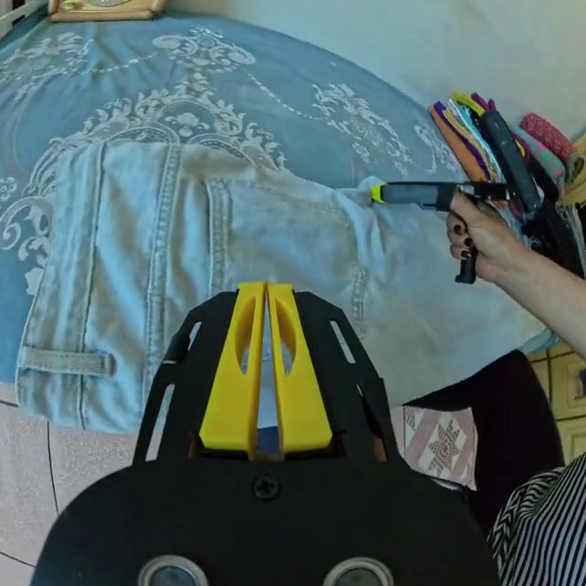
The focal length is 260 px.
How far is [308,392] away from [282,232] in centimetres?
28.2

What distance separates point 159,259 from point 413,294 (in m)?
0.429

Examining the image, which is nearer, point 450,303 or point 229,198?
point 229,198

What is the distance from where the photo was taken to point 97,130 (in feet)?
1.040

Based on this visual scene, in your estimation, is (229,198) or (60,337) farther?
(229,198)

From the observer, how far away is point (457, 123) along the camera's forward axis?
959 millimetres

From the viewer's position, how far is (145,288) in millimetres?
239

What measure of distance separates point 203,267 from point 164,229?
63 mm

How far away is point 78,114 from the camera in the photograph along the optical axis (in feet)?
1.001

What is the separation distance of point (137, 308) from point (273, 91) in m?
0.648

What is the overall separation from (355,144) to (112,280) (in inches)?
25.49

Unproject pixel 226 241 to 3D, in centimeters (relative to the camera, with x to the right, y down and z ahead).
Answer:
(-7.7, -6.1, 29.1)

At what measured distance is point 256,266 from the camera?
1.014 ft

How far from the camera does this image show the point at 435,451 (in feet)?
4.257

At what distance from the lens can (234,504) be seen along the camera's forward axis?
43mm

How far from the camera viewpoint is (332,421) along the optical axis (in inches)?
2.66

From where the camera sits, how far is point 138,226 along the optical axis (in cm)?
24.8

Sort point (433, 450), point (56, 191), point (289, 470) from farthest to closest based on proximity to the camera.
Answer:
point (433, 450), point (56, 191), point (289, 470)

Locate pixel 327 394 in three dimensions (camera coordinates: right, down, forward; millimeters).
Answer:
(11, 31, 74)

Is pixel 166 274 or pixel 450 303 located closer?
pixel 166 274

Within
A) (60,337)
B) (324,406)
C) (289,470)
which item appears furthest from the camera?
(60,337)

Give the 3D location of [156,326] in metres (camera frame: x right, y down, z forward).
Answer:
(-0.138, 0.034, 0.235)

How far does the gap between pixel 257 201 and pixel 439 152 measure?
1.001m
